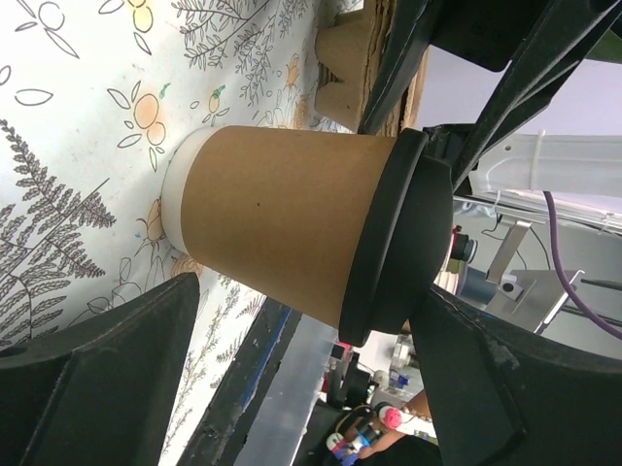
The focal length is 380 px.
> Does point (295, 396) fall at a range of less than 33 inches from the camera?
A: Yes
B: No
A: Yes
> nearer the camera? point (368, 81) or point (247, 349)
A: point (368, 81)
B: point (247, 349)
A: point (368, 81)
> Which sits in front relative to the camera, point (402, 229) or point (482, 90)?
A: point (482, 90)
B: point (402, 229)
B: point (402, 229)
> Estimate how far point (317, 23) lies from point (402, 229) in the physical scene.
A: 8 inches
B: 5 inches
A: 8 inches
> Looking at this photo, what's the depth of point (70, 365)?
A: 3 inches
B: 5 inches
A: 3 inches
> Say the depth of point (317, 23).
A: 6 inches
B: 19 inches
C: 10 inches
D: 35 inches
C: 10 inches
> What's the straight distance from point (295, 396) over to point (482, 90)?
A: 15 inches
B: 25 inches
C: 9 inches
B: 25 inches
